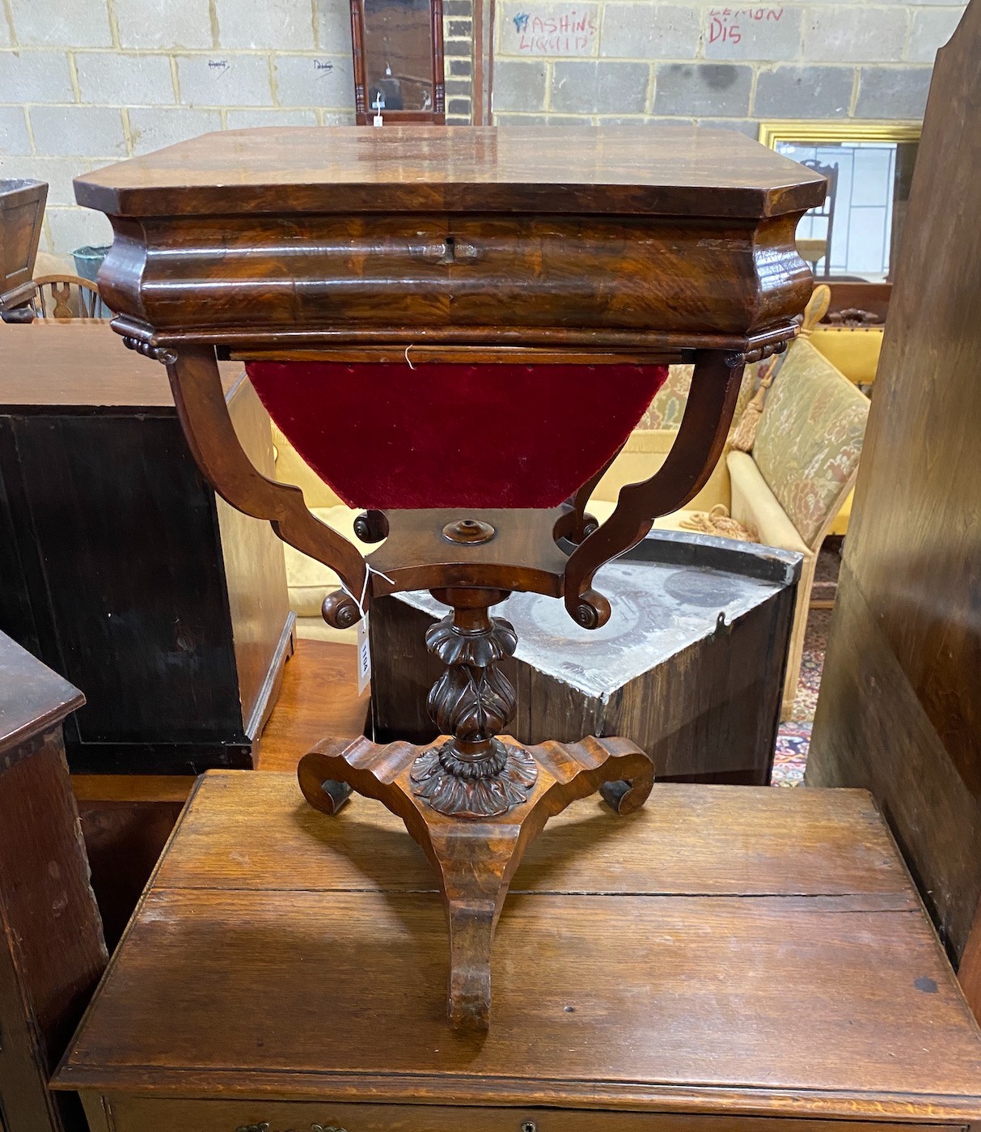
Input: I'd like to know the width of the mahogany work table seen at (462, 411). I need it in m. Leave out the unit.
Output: 0.45
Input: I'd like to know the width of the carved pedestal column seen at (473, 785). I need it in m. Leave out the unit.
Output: 0.33
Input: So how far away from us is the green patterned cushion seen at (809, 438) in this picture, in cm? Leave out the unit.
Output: 263
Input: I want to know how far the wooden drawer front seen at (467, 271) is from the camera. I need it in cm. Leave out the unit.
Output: 94
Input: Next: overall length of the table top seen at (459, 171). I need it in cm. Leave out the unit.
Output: 52
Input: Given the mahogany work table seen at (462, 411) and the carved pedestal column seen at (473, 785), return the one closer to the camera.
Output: mahogany work table
